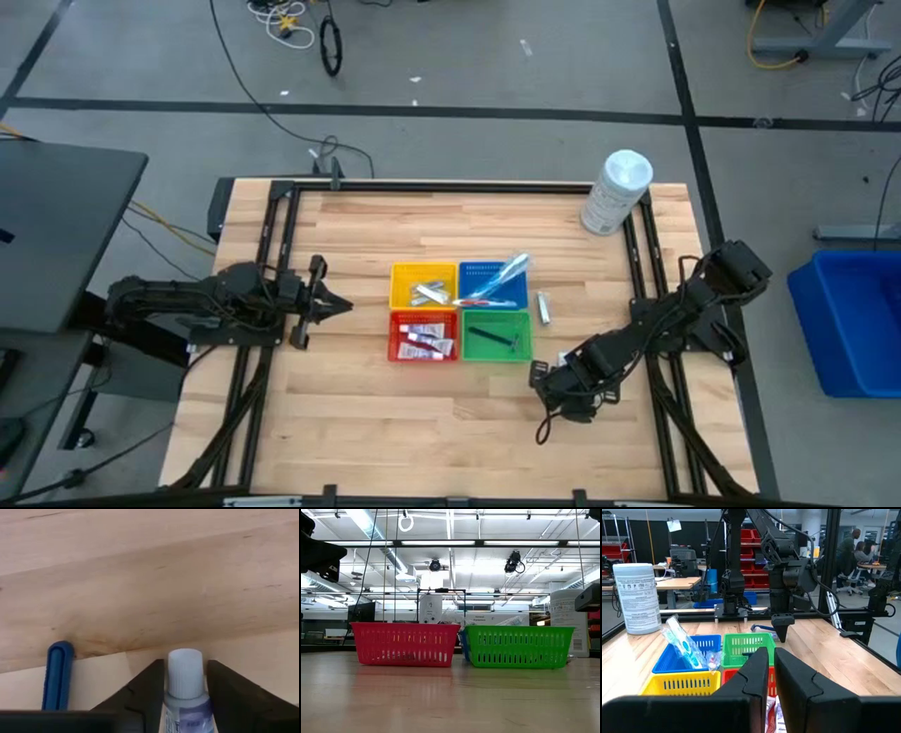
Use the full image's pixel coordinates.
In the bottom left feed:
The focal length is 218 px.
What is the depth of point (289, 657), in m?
0.111
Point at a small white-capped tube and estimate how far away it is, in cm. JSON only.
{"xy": [185, 709], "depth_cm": 9.4}
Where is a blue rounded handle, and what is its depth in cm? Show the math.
Pixel: (57, 684)
Edge pixels: (46, 674), (70, 677)
Apparent size = sqrt((70 - 46)**2 + (677 - 674)**2) = 24 px
Real size ~ 1.1 cm
Distance = focal length * real size / apparent size = 218 * 1.1 / 24 = 10.0 cm
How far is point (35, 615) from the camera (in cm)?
10.0
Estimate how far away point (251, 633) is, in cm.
10.7
